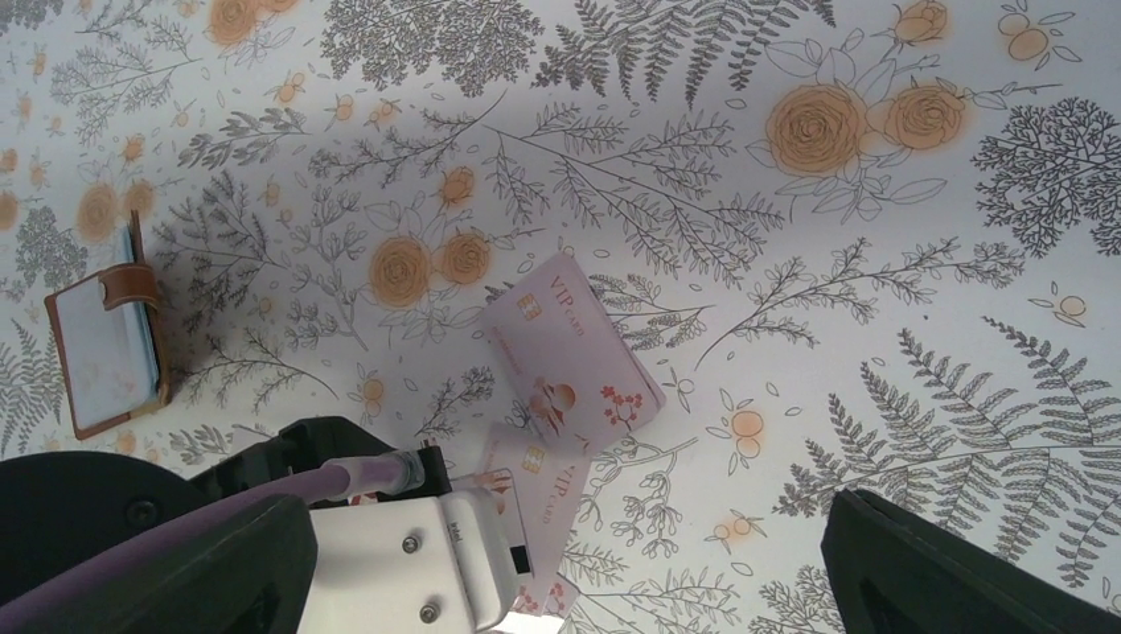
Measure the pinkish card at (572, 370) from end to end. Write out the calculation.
True span ≈ 8.9 cm
Edges: (516, 284), (618, 439)
Apparent span = √((618 − 516)² + (439 − 284)²) = 186 px
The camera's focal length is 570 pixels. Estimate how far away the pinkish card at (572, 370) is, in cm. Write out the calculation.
Depth = focal length × true span ÷ apparent span = 570 × 8.9 ÷ 186 = 27.3 cm
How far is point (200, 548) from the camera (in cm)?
7.2
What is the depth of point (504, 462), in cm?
27.9
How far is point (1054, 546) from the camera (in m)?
0.205
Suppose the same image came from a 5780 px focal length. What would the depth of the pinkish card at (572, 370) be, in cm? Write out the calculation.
Depth = focal length × true span ÷ apparent span = 5780 × 8.9 ÷ 186 = 276.6 cm
